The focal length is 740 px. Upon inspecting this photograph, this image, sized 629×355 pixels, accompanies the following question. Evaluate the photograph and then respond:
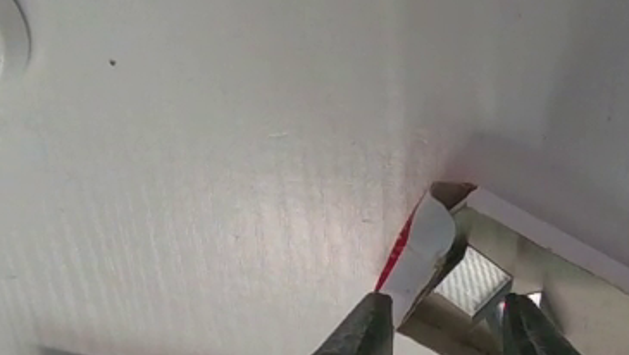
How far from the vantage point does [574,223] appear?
142 mm

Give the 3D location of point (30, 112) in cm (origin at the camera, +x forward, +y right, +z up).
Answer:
(18.3, -6.3, 1.4)

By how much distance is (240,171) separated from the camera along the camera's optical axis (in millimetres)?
168

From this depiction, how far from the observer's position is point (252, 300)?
0.182 m

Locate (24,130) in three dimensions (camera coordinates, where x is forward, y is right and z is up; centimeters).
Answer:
(18.6, -6.5, 1.0)

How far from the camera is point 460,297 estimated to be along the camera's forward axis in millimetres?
157

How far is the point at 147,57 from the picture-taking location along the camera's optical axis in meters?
0.165

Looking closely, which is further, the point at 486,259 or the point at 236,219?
the point at 236,219

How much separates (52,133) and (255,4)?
0.062 m

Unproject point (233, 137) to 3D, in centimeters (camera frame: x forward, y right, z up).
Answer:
(16.5, -1.6, 0.8)

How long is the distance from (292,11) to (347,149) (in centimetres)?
2.9

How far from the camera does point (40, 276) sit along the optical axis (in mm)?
204

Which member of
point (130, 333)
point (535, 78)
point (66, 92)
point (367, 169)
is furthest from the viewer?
point (130, 333)

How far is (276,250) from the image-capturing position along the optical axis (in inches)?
6.81

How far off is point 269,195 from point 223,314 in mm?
38

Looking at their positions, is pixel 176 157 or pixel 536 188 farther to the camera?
pixel 176 157

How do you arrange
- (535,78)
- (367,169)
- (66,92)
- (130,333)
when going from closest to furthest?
1. (535,78)
2. (367,169)
3. (66,92)
4. (130,333)

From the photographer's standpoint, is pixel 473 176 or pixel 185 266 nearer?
pixel 473 176

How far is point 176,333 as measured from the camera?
0.195 meters

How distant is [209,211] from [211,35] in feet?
0.134

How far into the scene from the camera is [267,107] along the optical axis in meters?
0.159
